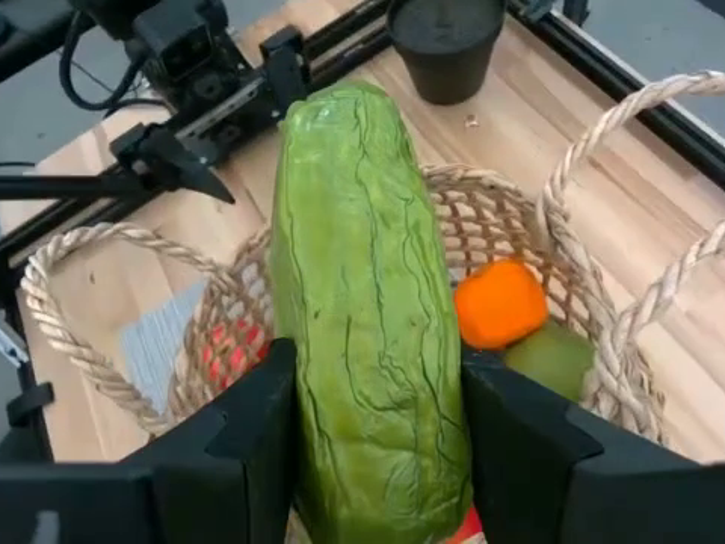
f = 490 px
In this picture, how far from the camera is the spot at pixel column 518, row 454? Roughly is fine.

8 centimetres

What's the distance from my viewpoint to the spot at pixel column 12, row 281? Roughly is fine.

61 centimetres

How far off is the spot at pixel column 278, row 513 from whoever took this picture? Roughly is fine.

8 centimetres

